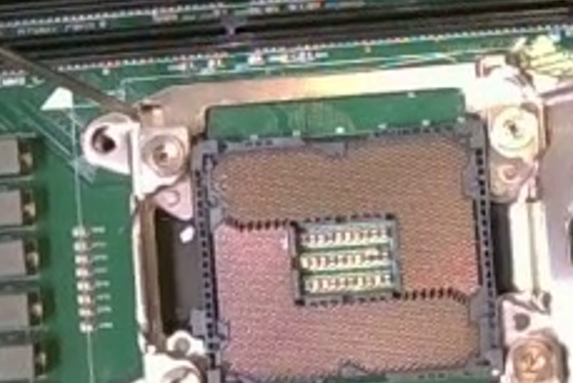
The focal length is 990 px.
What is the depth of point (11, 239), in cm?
20.0
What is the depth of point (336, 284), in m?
0.199
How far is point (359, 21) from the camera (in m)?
0.200
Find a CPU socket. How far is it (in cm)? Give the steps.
Location: (361, 276)
Endpoints: (137, 276), (569, 243)
Size in the image = sqrt((569 - 137)^2 + (276 - 243)^2) = 433 px
Real size ≈ 8.4 cm
Depth = focal length * real size / size in the image = 990 * 8.4 / 433 = 19.2 cm
